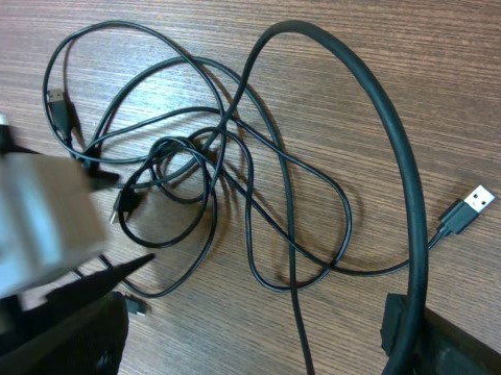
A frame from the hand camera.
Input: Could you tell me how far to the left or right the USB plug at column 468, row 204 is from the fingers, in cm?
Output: Right by 11.6 centimeters.
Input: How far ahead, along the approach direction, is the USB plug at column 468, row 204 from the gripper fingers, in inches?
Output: 3.8 inches.
